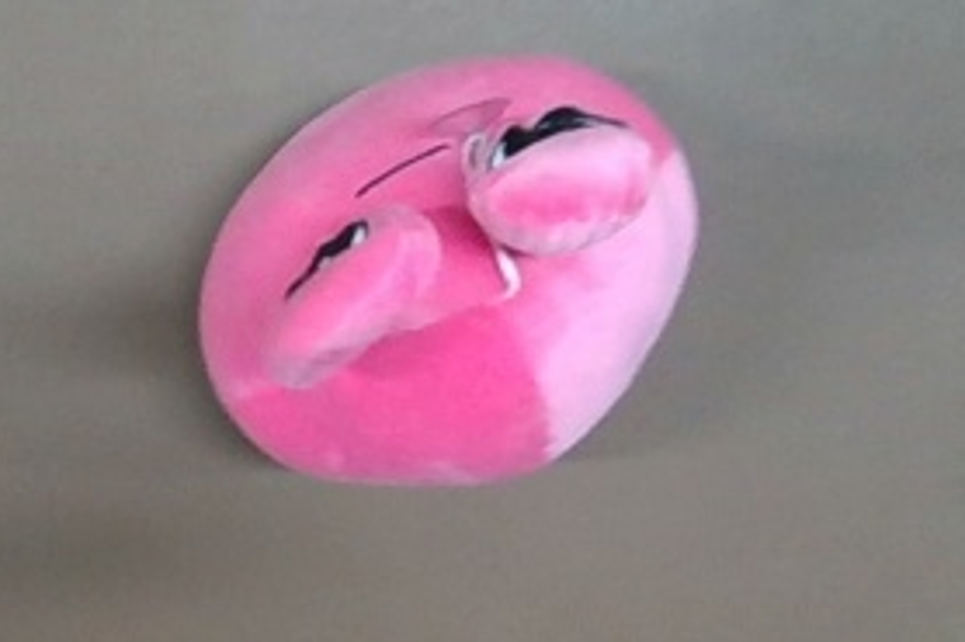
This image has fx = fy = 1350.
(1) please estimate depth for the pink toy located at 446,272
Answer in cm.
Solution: 41.3
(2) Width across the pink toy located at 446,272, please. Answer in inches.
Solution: 6.8
